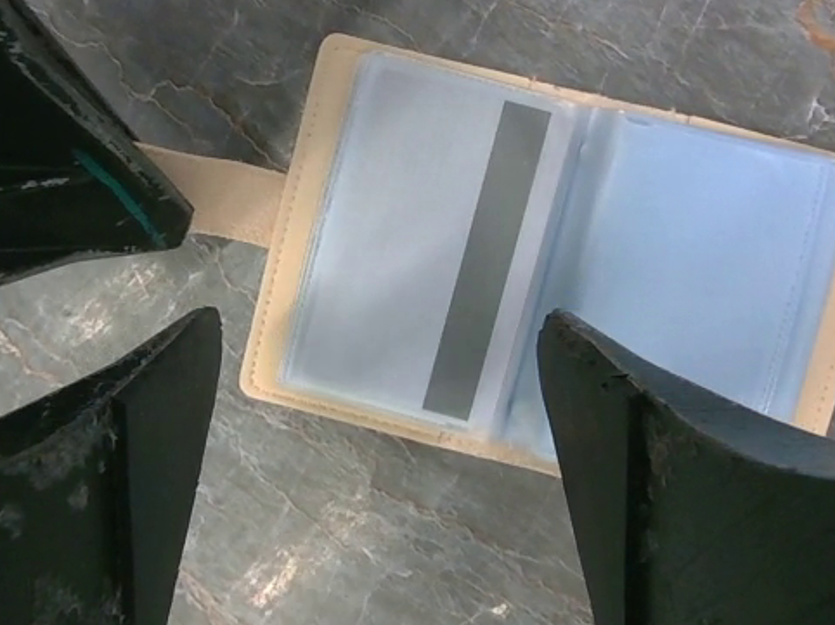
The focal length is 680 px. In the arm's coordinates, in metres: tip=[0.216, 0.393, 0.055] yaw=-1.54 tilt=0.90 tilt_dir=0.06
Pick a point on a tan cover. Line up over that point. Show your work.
Tan cover: at (238, 203)
Going straight down, the gripper lands at: (384, 309)
Error right in the picture ≈ -0.041 m
Error up in the picture ≈ 0.031 m
Picture right, in the arm's axes = (cos(yaw), sin(yaw)) = (cos(-1.54), sin(-1.54)) = (0.031, -1.000)
Picture up, in the arm's axes = (-sin(yaw), cos(yaw)) = (1.000, 0.031)
Move = error right * picture right + error up * picture up = -0.041 * (0.031, -1.000) + 0.031 * (1.000, 0.031) = (0.030, 0.042) m
Goal = tip + move = (0.216, 0.393) + (0.030, 0.042) = (0.246, 0.435) m
Distance to move = sqrt(0.030^2 + 0.042^2) = 0.052 m
Lined up to begin with (within 0.02 m)? 0.052 >= 0.02, so no
